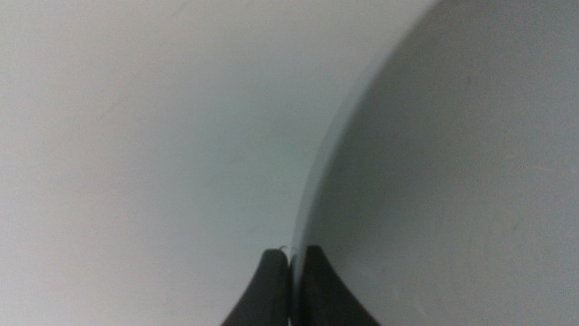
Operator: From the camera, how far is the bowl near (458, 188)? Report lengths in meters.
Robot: roughly 0.147m
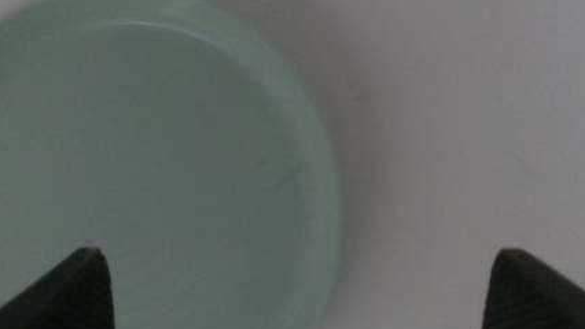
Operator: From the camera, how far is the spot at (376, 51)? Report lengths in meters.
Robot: roughly 0.256m
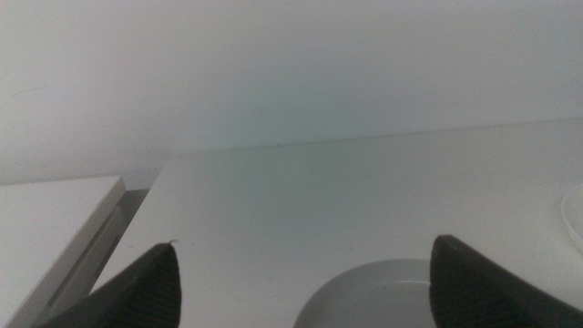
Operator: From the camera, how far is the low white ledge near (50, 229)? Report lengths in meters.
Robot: roughly 0.505m
